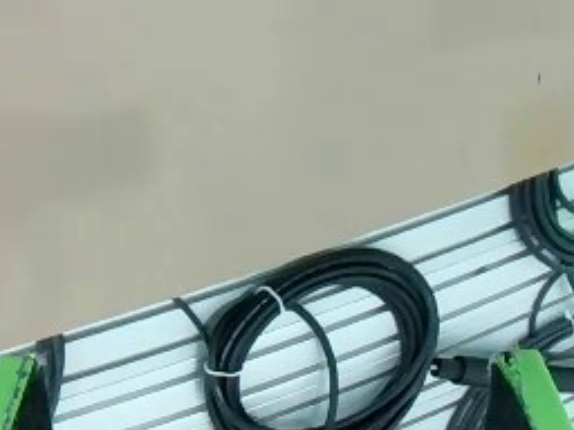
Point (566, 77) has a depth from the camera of 38.8 cm.
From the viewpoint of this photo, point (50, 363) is 50.3 cm away.
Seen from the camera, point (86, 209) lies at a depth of 32.7 cm.
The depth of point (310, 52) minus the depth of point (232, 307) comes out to -20.0 cm.
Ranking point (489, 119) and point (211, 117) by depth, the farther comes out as point (489, 119).
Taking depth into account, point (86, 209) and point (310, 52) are 11.4 cm apart.
